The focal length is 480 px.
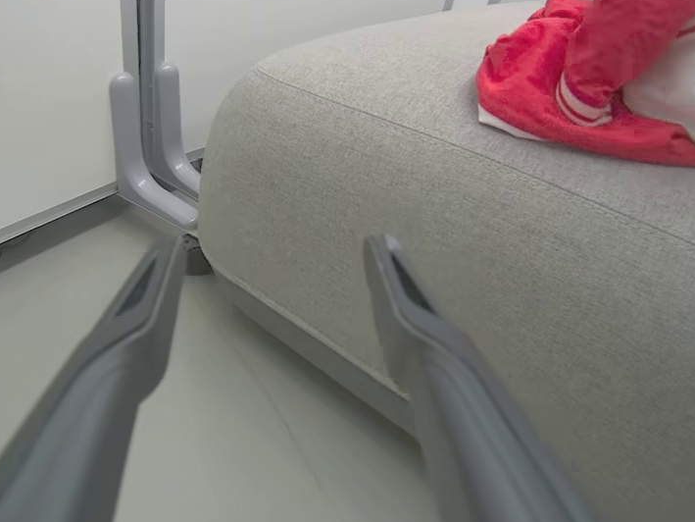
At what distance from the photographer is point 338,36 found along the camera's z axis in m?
0.489

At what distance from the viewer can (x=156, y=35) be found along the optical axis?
61.2cm

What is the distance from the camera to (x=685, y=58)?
302 millimetres

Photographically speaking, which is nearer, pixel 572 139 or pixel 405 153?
pixel 572 139

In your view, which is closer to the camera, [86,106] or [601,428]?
[601,428]

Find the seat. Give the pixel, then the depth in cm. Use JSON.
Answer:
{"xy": [544, 288], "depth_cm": 32.9}

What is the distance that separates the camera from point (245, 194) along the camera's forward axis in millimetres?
448

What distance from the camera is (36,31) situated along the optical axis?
0.470 meters

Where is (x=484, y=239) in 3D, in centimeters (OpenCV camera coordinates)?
(9.3, -1.5, 33.9)

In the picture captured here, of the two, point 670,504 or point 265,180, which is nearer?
point 670,504

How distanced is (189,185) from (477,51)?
0.471 metres

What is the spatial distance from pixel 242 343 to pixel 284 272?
18.8 cm

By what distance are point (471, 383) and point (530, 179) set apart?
0.960 feet

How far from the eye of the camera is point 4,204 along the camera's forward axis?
538mm

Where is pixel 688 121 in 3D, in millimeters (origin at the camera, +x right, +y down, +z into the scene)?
(214, -88, 314)

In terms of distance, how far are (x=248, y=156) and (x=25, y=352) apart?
0.359 metres

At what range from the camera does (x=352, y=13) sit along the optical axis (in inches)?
39.87

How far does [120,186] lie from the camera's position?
0.686 m
